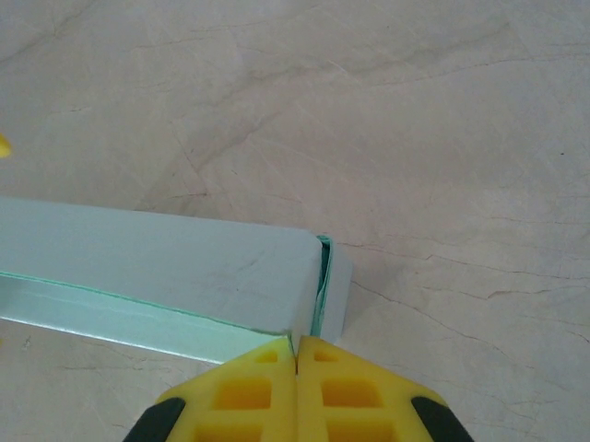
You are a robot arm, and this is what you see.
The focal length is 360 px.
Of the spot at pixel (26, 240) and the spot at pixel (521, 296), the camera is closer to the spot at pixel (26, 240).
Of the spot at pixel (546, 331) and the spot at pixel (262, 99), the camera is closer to the spot at pixel (546, 331).
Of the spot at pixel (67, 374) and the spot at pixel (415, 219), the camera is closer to the spot at pixel (415, 219).
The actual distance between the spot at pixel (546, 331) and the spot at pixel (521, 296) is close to 0.02 m.
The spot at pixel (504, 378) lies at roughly 0.18 m from the camera.
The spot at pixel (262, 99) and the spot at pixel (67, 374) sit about 0.22 m from each other.
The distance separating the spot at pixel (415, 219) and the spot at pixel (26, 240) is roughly 0.17 m.
